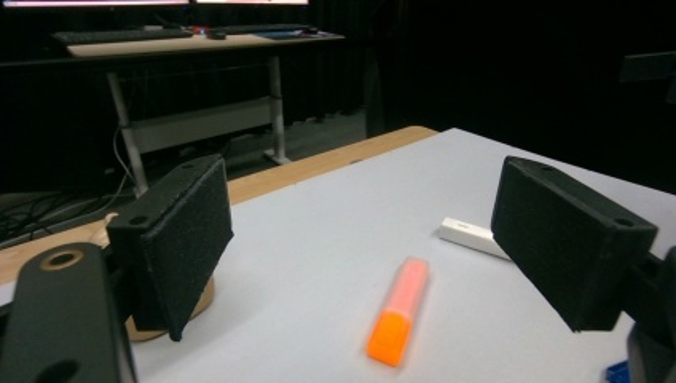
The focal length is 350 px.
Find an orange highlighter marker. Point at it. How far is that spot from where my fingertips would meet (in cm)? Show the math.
Where the fingertips would meet: at (353, 176), depth ≈ 10.8 cm
Orange highlighter marker: at (388, 339), depth ≈ 25.9 cm
Forward = object depth - fingertip depth = 25.9 - 10.8 = 15.1 cm
Right of the fingertips ≈ 3.3 cm
Down from the fingertips ≈ 11.5 cm
Total distance = sqrt(forward^2 + right^2 + down^2) = sqrt(15.1^2 + 3.3^2 + 11.5^2) = 19.3 cm
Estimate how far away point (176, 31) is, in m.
1.378
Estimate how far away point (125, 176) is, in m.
1.664
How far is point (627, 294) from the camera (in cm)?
7.4
